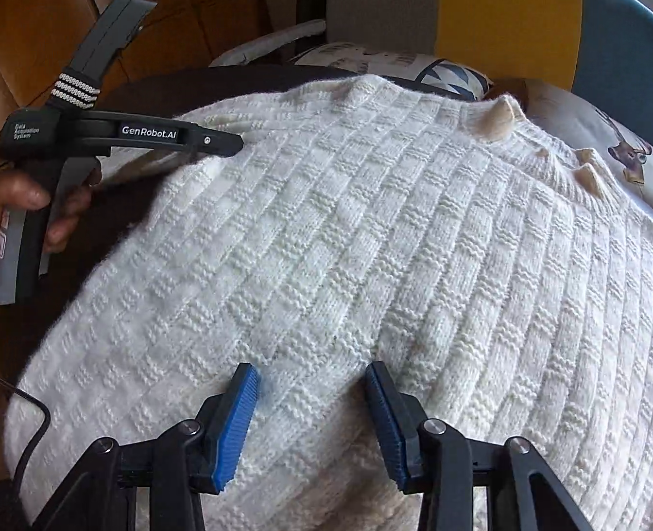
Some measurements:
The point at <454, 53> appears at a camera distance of 0.572 m.
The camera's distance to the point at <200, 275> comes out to 0.154 m.
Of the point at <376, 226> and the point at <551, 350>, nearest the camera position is the point at <551, 350>.
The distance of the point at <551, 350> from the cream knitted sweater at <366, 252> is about 0.105 m.
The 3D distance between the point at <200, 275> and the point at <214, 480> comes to 0.116 m.
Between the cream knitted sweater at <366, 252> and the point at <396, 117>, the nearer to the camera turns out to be the cream knitted sweater at <366, 252>.
